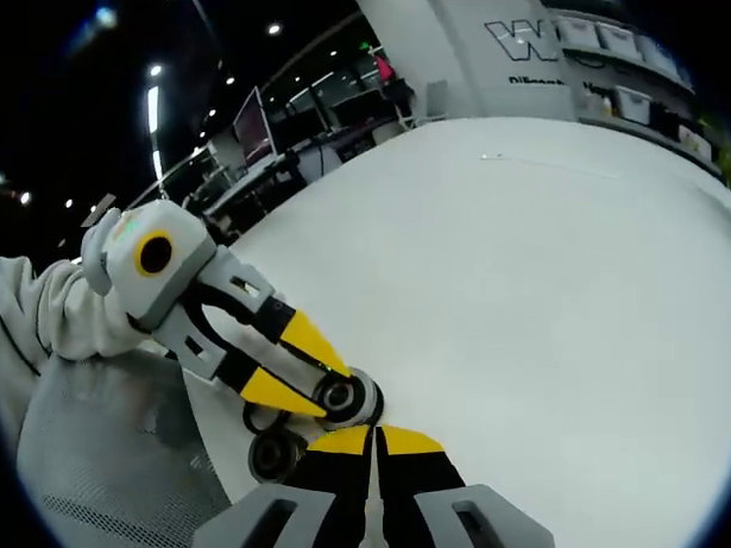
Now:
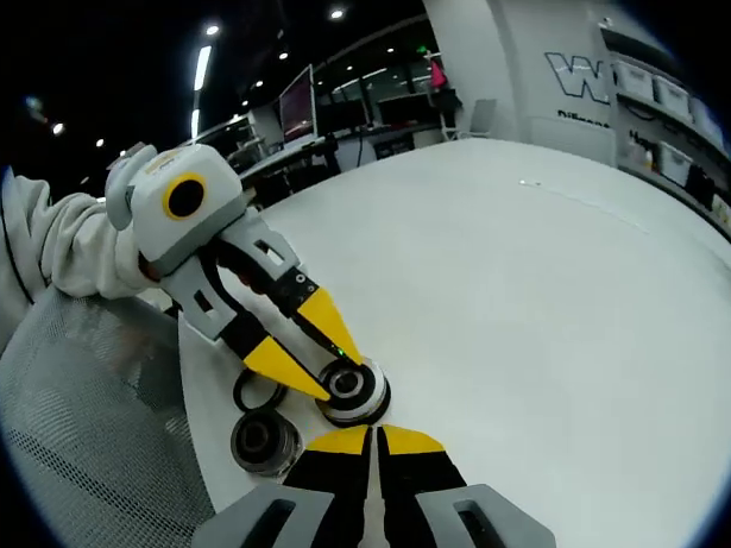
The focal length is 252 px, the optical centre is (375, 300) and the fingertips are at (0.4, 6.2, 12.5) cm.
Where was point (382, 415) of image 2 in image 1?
[379, 417]
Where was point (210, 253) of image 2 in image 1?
[192, 298]
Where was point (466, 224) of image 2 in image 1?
[433, 211]
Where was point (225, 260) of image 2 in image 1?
[208, 300]
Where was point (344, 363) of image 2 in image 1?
[333, 377]
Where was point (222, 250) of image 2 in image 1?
[202, 292]
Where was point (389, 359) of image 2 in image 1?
[376, 364]
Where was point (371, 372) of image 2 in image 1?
[360, 382]
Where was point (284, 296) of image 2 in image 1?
[267, 325]
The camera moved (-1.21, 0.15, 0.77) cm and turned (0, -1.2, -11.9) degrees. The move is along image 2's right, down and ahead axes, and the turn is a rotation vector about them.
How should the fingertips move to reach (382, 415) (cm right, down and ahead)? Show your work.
Match in image 1: (379, 417)
Lens distortion: too large to triangulate
Depth by eye ≈ 13.3 cm
Right of the camera ≈ 0.4 cm
Down from the camera ≈ 6.6 cm
From the fingertips = (right, down, depth) − fingertips = (0.4, 6.6, 13.3) − (0.4, 6.2, 12.5) = (0.0, 0.4, 0.8) cm
Between the fingers? maybe
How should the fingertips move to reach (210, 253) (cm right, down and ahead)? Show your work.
Match in image 1: (192, 298)
Lens distortion: too large to triangulate
Depth by eye ≈ 14.2 cm
Right of the camera ≈ -11.1 cm
Down from the camera ≈ -3.1 cm
From the fingertips = (right, down, depth) − fingertips = (-11.1, -3.1, 14.2) − (0.4, 6.2, 12.5) = (-11.5, -9.3, 1.7) cm
Between the fingers? no
